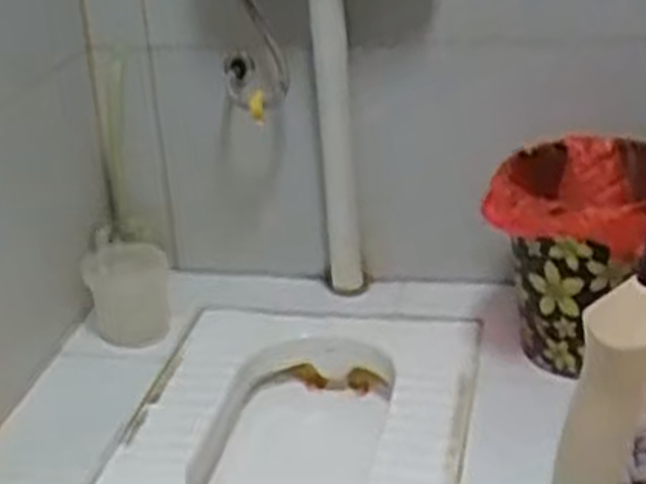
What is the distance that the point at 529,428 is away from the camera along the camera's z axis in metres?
1.350

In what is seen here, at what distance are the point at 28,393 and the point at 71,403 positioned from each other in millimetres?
93

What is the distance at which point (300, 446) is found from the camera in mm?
1509

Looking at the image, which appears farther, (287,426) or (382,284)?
(382,284)

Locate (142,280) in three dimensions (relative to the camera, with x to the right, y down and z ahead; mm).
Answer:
(-273, 58, 1664)

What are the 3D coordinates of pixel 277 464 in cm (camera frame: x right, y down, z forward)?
(-6.1, 29.4, 145.3)

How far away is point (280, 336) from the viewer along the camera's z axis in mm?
1695

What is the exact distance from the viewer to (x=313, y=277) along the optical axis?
1.812 m

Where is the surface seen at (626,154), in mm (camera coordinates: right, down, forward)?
(409, -117, 1520)

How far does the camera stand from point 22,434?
4.878ft

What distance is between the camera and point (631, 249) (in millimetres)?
1384

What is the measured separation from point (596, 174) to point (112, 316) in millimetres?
722

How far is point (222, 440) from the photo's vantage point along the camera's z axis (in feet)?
4.818

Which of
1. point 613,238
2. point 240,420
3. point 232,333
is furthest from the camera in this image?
point 232,333

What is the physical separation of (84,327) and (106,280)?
0.249 ft

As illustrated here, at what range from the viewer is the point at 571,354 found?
1440 millimetres

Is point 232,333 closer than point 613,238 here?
No

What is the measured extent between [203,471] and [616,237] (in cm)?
59.2

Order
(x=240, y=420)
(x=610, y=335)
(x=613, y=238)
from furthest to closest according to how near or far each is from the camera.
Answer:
(x=240, y=420) > (x=613, y=238) > (x=610, y=335)

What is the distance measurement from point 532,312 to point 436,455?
0.248m

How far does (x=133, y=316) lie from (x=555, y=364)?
621mm

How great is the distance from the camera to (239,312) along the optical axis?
172.6cm

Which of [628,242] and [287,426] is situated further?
[287,426]
